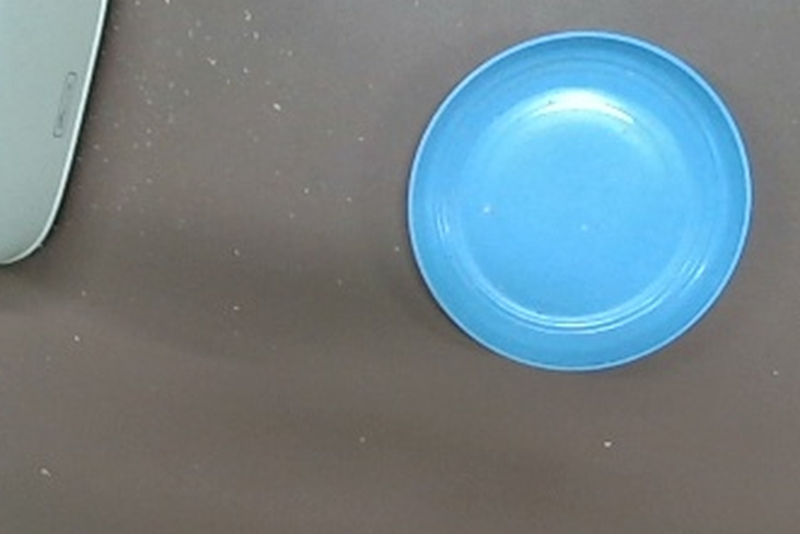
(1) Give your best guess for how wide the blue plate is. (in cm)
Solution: 19.9 centimeters
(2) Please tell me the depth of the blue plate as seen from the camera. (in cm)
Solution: 55.9 centimeters
